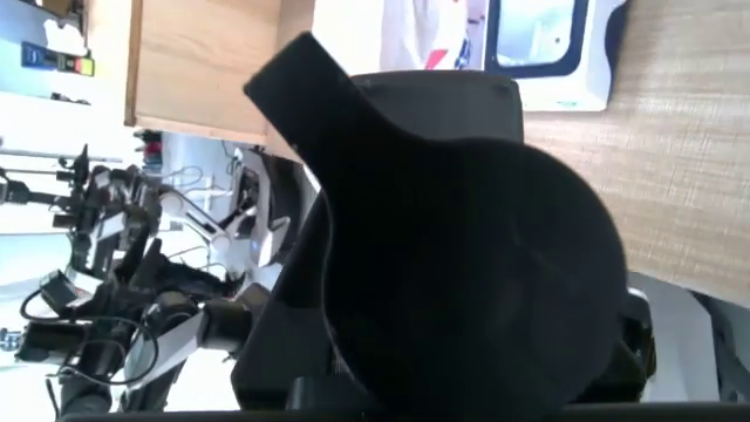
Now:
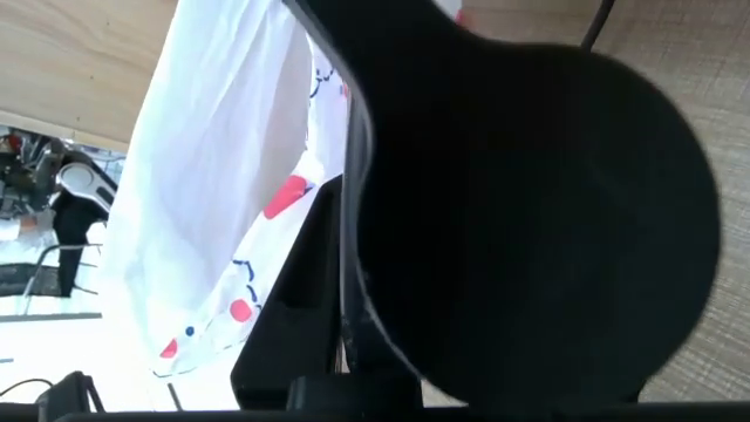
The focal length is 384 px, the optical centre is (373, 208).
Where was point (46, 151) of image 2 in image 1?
[143, 187]
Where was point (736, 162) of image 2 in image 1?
out of view
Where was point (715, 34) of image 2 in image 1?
out of view
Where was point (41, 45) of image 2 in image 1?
[186, 68]
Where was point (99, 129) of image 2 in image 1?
[227, 124]
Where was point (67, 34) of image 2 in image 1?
[200, 56]
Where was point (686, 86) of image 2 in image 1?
out of view
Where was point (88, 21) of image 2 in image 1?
[212, 44]
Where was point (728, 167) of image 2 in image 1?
out of view
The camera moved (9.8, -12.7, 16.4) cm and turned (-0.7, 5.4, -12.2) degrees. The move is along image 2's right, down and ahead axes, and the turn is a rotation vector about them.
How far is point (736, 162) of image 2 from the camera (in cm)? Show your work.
Match in image 1: out of view, so can't triangulate
Estimated depth ≈ 14.2 cm
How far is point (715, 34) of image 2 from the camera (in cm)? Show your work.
Match in image 1: out of view, so can't triangulate
Estimated depth ≈ 15.5 cm
